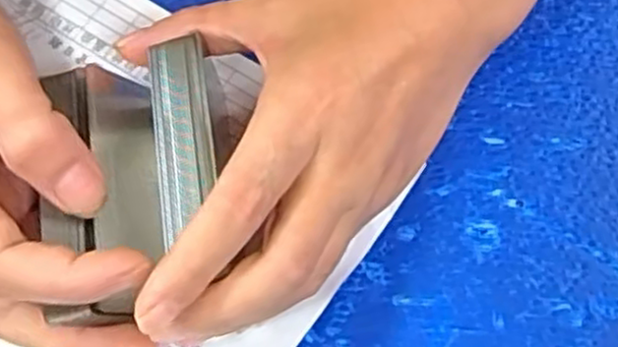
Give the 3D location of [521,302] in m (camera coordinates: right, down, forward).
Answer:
(0.082, 0.050, 0.261)

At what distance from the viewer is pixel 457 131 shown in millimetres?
287

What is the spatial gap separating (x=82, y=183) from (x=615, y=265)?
195 mm

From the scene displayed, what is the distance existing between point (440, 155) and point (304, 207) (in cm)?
8.2

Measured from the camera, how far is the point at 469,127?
28.7cm

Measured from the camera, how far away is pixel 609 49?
29.0 centimetres

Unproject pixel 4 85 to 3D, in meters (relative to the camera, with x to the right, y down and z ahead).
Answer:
(-0.091, -0.027, 0.231)

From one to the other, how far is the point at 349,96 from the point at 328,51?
1.7cm

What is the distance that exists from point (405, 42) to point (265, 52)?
0.05 meters

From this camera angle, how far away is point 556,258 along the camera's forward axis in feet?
0.87

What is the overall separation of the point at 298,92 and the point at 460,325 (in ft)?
0.36

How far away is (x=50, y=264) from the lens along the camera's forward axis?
0.726 ft

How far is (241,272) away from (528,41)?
0.531 feet

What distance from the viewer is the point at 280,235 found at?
224 mm

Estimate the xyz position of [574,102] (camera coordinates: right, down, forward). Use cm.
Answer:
(11.1, -3.0, 28.4)

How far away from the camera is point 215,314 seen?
0.23m

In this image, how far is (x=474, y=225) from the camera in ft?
0.89

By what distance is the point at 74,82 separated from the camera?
263mm
